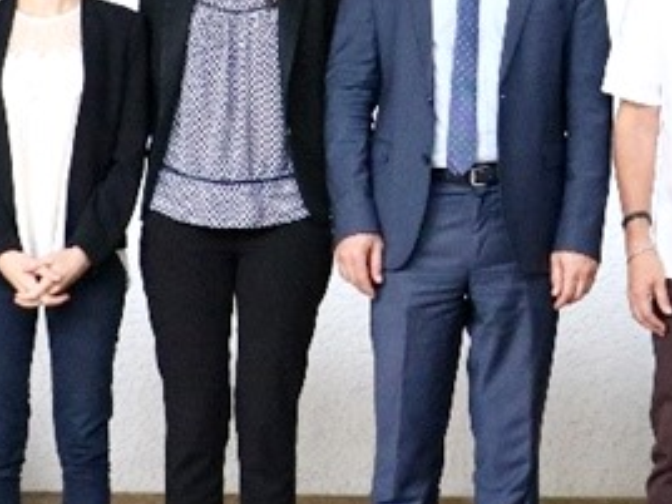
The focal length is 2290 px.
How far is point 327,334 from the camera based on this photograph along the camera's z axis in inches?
237

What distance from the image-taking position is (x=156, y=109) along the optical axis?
3932mm

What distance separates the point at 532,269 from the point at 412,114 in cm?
33

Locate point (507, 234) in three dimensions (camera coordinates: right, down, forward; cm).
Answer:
(29, -3, 381)

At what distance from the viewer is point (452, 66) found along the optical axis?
3833mm

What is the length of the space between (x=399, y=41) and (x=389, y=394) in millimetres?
600

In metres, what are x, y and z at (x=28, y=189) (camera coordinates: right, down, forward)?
(-0.51, -0.11, 3.91)

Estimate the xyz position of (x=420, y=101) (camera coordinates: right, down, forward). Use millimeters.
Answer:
(140, -251, 3816)

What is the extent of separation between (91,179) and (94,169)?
0.06ft

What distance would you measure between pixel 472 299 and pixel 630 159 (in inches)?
14.1

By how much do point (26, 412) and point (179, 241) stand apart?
16.5 inches

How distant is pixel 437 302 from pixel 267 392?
12.8 inches

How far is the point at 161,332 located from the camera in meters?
3.92

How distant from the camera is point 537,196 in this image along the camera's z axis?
3806 mm

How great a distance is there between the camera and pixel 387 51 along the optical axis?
387 cm

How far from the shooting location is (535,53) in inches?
150

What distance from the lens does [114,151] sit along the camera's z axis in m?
3.91

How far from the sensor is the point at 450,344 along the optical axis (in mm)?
3900
